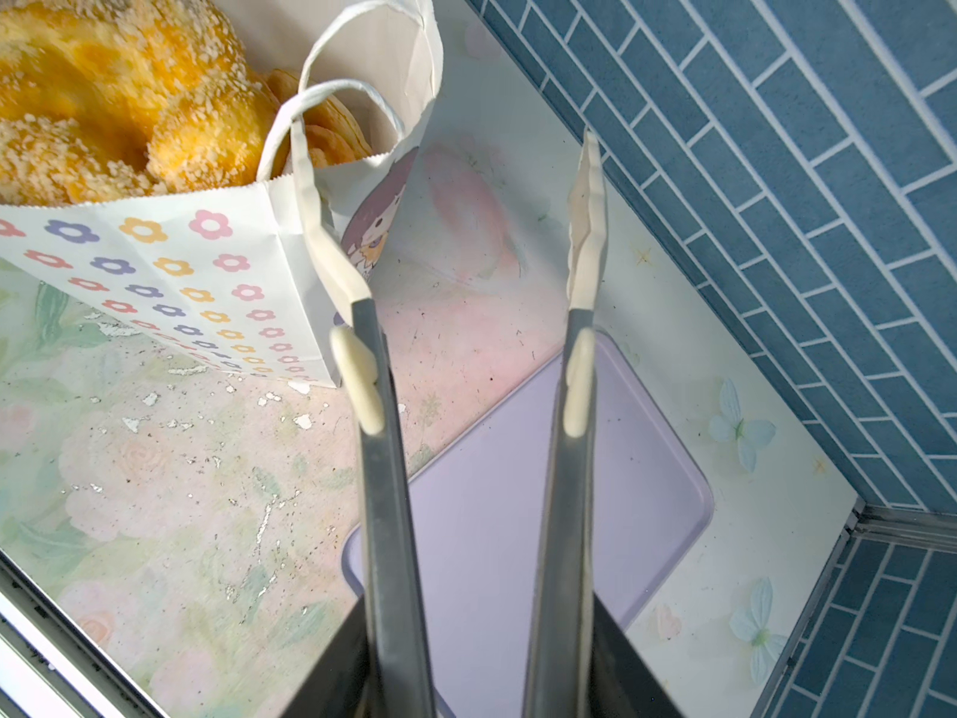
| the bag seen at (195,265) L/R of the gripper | Left. |
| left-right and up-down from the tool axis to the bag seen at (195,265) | 11.4 cm to the left and 5.0 cm up. |
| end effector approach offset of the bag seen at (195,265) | 11.1 cm. |
